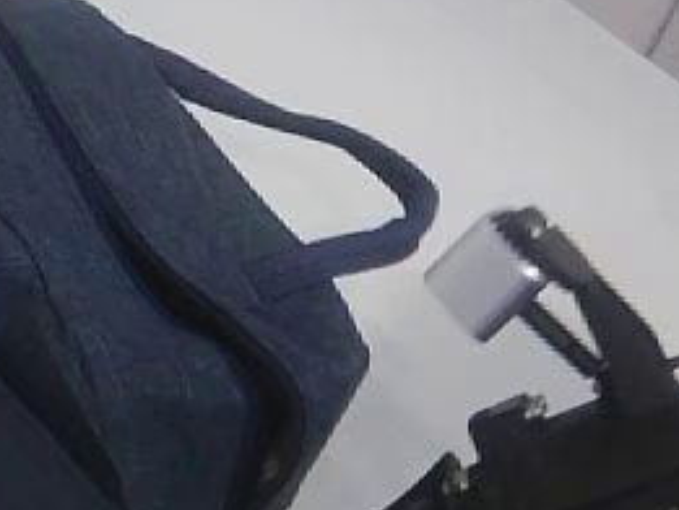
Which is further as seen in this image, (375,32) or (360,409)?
(375,32)

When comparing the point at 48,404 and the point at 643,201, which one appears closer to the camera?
the point at 48,404

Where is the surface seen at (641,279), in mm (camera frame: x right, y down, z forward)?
(176, 15, 766)

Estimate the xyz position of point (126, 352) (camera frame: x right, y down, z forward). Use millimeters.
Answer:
(-58, 27, 347)

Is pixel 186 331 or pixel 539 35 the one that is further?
pixel 539 35

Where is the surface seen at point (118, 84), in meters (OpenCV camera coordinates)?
(-0.075, -0.057, 0.431)

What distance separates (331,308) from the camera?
1.355ft

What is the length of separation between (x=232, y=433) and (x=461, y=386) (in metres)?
0.29

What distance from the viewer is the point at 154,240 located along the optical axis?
37.8 centimetres

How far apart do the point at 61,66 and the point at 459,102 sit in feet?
1.56

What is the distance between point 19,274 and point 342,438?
0.27 meters

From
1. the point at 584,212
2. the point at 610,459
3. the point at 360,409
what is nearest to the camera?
the point at 610,459

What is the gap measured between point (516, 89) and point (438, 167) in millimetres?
135

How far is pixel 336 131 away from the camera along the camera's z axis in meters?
0.52

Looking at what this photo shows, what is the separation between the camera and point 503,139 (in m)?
0.84

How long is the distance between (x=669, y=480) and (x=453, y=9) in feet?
2.23

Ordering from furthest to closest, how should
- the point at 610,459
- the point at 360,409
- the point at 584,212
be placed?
the point at 584,212 > the point at 360,409 > the point at 610,459

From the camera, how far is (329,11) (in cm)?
89.7

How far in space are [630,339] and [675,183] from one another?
1.825 feet

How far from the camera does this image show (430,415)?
24.40 inches

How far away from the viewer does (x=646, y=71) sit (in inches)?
38.60

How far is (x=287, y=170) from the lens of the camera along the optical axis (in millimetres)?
738

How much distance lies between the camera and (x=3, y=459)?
0.36 m
